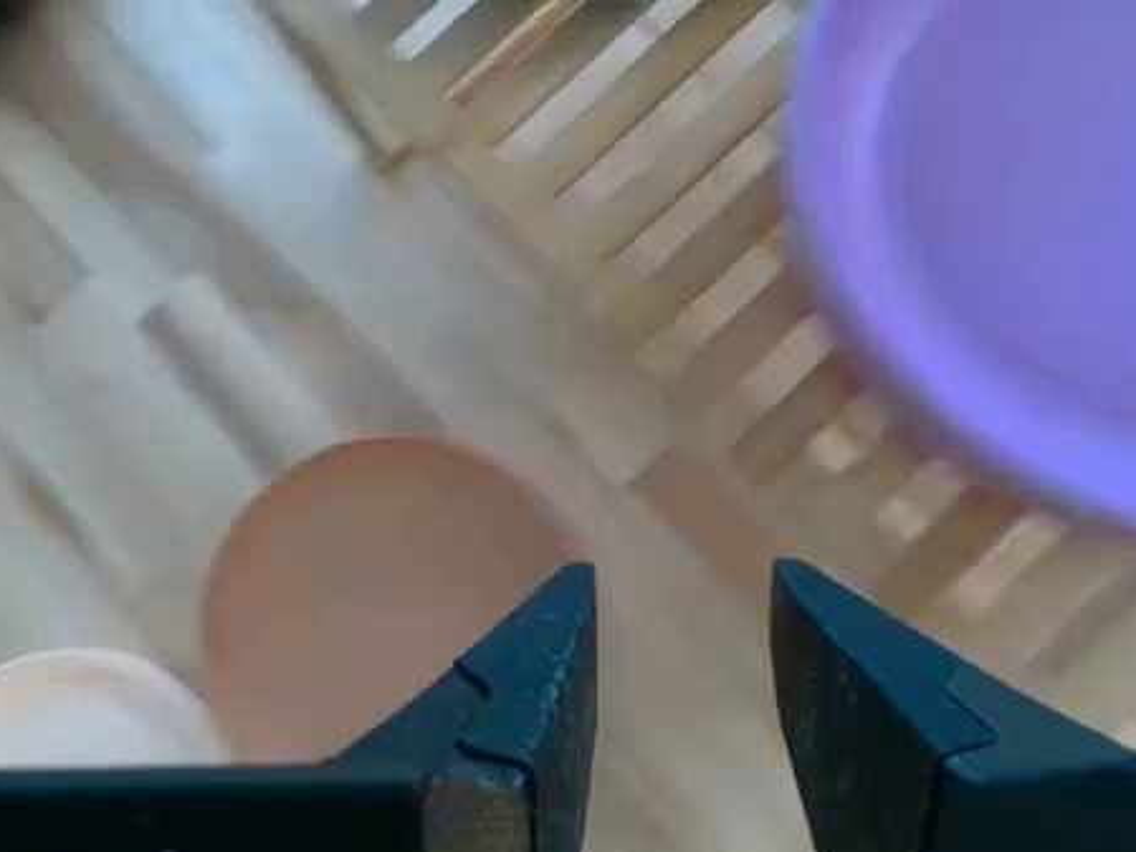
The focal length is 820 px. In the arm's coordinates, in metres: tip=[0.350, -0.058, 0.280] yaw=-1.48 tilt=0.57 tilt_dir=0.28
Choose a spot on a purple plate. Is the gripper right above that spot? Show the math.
Purple plate: at (1096, 173)
Spot straight below the gripper: (703, 619)
Offset right in the image ≈ 0.104 m
Offset up in the image ≈ 0.110 m
Image right, in the arm's axes = (cos(yaw), sin(yaw)) = (cos(-1.48), sin(-1.48)) = (0.091, -0.996)
Image up, in the arm's axes = (-sin(yaw), cos(yaw)) = (0.996, 0.091)
Move = offset right × image right + offset up × image up = 0.104 × (0.091, -0.996) + 0.110 × (0.996, 0.091) = (0.119, -0.094) m
Target = tip + move = (0.350, -0.058) + (0.119, -0.094) = (0.469, -0.152) m
Length of the move = √(0.119² + (-0.094)²) = 0.152 m
Lined up (within 0.02 m)? 0.152 ≥ 0.02, so no
